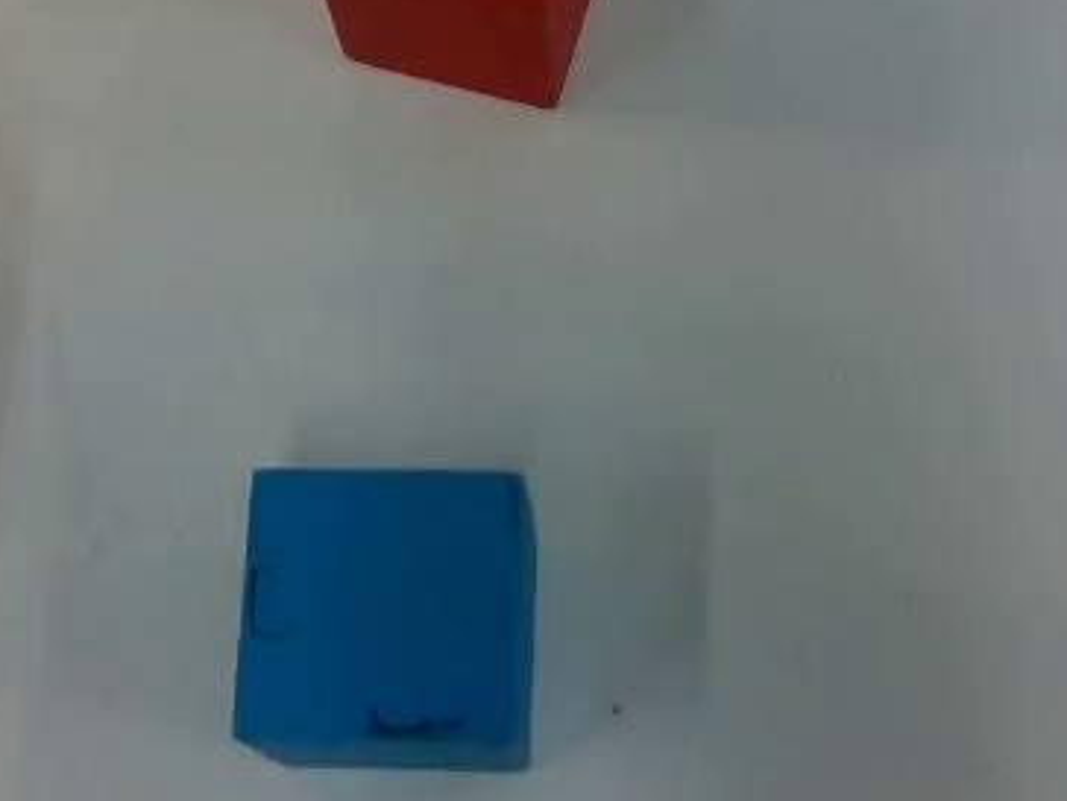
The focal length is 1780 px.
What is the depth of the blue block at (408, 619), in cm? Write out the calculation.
Actual size ≈ 5.0 cm
Opposite edges: (243, 615), (530, 622)
Apparent size = √((530 − 243)² + (622 − 615)²) = 287 px
Depth = focal length × actual size / apparent size = 1780 × 5.0 / 287 = 31.0 cm
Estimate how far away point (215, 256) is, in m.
0.386
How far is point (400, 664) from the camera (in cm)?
30.8
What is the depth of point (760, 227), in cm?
38.1
